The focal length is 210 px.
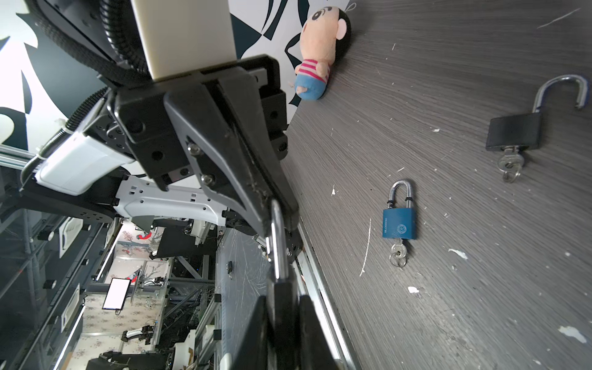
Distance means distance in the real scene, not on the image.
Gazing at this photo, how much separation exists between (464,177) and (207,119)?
0.256m

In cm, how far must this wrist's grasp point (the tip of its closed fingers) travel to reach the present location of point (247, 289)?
55.1

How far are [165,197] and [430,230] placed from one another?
419 mm

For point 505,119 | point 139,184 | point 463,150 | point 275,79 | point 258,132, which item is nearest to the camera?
point 258,132

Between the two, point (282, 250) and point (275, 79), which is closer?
point (282, 250)

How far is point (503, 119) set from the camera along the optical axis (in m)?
0.190

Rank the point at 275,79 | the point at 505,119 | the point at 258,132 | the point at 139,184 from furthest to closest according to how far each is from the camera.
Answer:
the point at 139,184 > the point at 505,119 > the point at 275,79 > the point at 258,132

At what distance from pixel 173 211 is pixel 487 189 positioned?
45.8 centimetres

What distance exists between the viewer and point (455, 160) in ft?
0.741

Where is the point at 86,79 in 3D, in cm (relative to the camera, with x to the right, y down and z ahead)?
(-48.4, -25.2, 51.1)

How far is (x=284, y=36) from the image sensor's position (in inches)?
22.54

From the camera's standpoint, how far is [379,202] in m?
0.296

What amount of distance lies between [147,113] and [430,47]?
0.358m

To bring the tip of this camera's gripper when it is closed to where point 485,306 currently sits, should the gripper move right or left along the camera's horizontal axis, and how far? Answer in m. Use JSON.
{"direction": "right", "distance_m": 0.177}

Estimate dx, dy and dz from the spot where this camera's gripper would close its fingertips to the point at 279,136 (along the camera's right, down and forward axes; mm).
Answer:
(-1, -87, 63)

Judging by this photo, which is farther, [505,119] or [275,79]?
[505,119]

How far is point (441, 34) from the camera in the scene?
0.276 metres

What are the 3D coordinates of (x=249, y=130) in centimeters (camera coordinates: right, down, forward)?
(-1.6, -2.5, 9.9)

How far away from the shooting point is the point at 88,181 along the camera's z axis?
308 mm

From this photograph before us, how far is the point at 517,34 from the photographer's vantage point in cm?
20.7

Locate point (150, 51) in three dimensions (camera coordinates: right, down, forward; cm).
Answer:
(-6.6, -6.3, 10.3)

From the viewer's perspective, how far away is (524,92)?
192mm

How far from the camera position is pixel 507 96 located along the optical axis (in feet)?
0.661

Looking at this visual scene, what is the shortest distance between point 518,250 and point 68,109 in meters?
0.867

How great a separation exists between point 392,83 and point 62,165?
0.485m

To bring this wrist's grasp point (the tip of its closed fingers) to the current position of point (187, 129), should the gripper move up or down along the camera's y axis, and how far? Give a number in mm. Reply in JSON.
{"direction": "up", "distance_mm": 76}

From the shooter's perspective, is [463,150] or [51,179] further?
[51,179]
